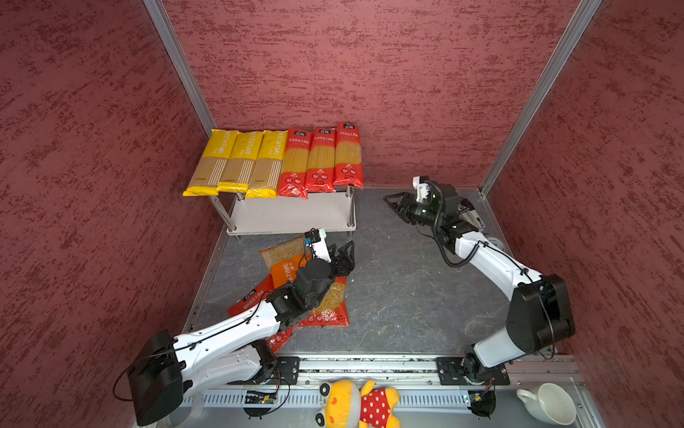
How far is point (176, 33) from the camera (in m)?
0.78
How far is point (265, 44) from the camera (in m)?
0.79
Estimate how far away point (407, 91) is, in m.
0.90
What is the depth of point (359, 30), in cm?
75.7
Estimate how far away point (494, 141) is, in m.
1.08
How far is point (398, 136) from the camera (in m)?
1.04
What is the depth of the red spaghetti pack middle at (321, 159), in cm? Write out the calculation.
Opposite edges: (307, 159), (335, 159)
Actual span ≈ 8.7 cm
Apparent span = 335 - 307 = 28 px
Focal length ≈ 260 px
Distance from the camera = focal length * actual span / apparent span = 260 * 8.7 / 28 = 80.8 cm
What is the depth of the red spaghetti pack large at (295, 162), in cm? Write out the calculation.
Opposite edges: (282, 161), (308, 164)
Actual span ≈ 7.8 cm
Apparent span = sqrt((308 - 282)^2 + (164 - 161)^2) = 26 px
Distance from the camera = focal length * actual span / apparent span = 260 * 7.8 / 26 = 78.0 cm
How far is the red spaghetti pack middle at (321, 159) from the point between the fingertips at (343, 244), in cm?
26.7
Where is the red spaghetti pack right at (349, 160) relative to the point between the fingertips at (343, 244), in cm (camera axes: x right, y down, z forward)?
1.6, -25.6, 3.1
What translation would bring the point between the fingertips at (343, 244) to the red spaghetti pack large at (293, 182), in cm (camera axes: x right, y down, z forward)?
-14.4, -18.0, -3.0
